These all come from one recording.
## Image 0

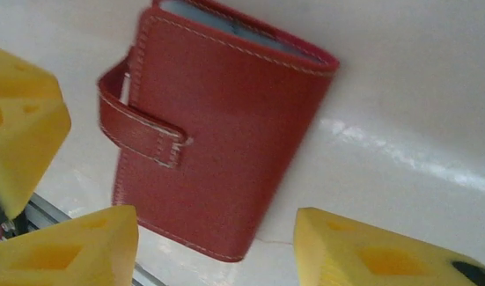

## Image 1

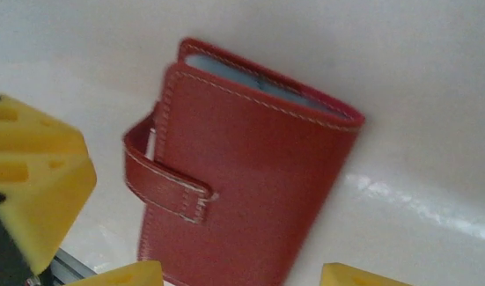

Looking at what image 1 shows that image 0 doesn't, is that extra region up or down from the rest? Up
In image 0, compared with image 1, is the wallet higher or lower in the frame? Higher
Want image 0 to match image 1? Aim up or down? Up
